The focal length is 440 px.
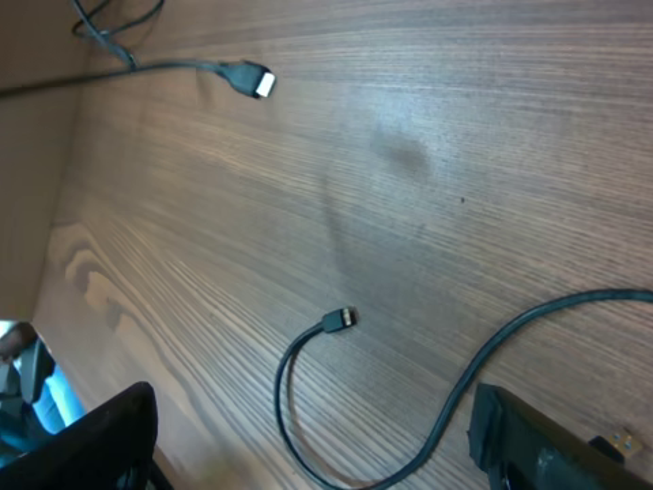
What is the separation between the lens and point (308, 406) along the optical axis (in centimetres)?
36.4

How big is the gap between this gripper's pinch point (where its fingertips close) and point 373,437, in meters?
0.252

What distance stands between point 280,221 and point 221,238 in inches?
3.57

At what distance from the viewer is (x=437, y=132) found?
1.016 ft

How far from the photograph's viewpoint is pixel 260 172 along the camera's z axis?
43.0cm

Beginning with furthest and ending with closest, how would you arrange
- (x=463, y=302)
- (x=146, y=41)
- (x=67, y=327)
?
(x=67, y=327) > (x=146, y=41) > (x=463, y=302)

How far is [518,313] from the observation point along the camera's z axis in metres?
0.264

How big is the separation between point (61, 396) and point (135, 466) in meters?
1.337

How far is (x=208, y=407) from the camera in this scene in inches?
17.71

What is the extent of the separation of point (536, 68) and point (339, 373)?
252 millimetres

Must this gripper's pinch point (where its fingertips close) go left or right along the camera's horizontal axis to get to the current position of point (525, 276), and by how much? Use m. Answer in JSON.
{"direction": "right", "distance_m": 0.120}

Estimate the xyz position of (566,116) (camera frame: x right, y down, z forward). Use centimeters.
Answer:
(14.0, -7.5, 25.6)

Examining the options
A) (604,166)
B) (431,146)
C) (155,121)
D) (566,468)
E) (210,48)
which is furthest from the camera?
(155,121)

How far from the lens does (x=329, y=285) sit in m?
0.361

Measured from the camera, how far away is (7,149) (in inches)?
28.57

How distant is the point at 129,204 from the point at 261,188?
276 millimetres

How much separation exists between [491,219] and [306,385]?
0.200 m

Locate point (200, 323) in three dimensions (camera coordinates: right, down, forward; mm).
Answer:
(-135, 84, 472)

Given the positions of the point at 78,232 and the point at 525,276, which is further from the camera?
the point at 78,232

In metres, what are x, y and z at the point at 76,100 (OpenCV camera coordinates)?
(-0.442, -0.257, 0.770)

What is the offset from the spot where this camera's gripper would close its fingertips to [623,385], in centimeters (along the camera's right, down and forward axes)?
(15.5, 3.8, 13.2)

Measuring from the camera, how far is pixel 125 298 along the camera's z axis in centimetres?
58.9

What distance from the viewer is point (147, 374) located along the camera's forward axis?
537 millimetres

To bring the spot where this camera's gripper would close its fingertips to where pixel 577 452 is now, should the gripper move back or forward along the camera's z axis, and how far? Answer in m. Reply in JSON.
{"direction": "back", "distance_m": 0.030}

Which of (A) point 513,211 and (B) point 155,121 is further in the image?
(B) point 155,121

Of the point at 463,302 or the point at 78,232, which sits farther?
the point at 78,232

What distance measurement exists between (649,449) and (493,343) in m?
0.088
